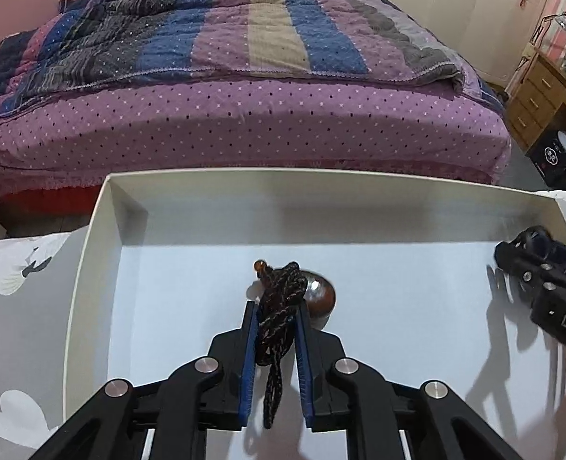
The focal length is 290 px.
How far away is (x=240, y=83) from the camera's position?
683 mm

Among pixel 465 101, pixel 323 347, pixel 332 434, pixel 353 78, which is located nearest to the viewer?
pixel 323 347

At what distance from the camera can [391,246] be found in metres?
0.164

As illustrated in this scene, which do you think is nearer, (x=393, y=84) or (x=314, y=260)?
(x=314, y=260)

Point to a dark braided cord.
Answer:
[275, 315]

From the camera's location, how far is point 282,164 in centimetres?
82.5

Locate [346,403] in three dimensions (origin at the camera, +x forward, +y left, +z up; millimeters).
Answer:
(63, -16, -43)

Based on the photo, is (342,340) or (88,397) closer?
(88,397)

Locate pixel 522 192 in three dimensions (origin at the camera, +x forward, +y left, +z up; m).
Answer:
(0.159, -0.174, 0.029)

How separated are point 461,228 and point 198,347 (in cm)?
17.5

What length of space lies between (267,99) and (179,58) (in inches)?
11.12

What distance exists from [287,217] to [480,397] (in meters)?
0.157

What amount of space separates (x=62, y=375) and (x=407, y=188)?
0.211 metres

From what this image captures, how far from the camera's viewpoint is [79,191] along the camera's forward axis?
0.779m

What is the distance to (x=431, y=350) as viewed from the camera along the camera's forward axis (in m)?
0.134

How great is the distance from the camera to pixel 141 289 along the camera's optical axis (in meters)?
0.135

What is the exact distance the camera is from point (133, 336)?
0.123 metres

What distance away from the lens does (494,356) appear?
0.133 meters
